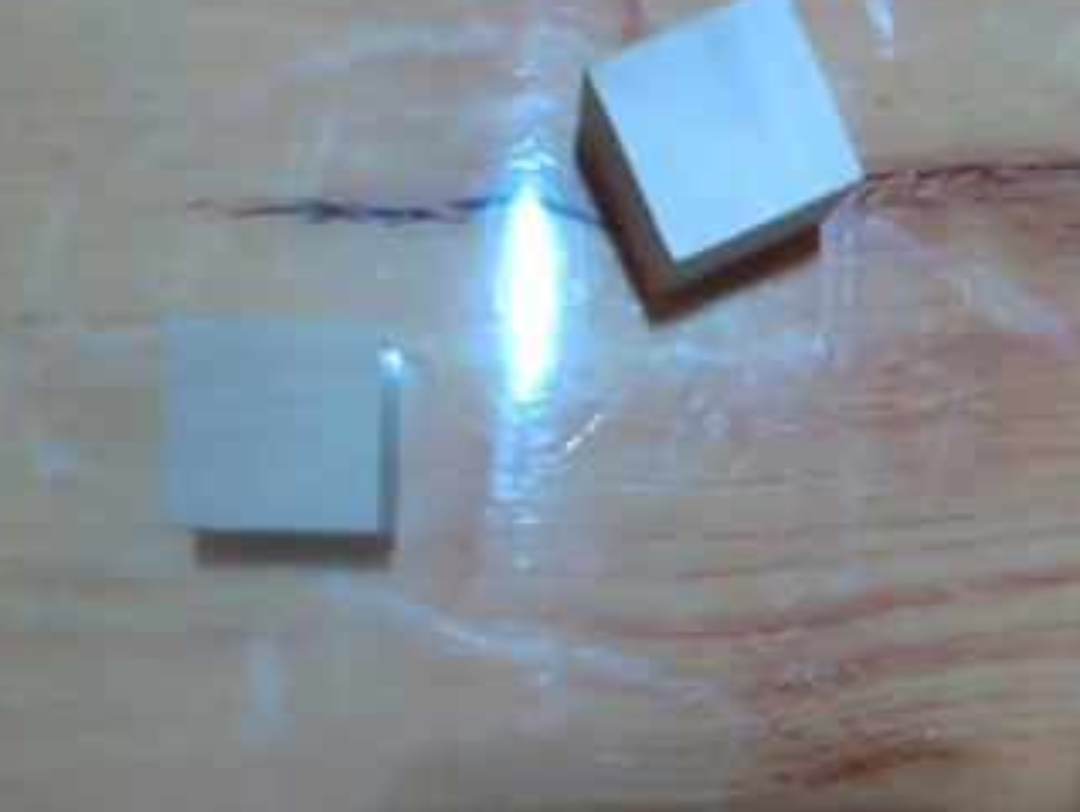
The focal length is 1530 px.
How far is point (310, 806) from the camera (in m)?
0.241
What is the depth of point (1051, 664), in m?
0.246
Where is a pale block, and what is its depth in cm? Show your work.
Pixel: (283, 389)
Edge pixels: (164, 428), (395, 428)
Apparent span = 395 - 164 = 231 px
Real span: about 3.1 cm
Distance = focal length * real span / apparent span = 1530 * 3.1 / 231 = 20.5 cm
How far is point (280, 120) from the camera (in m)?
0.240
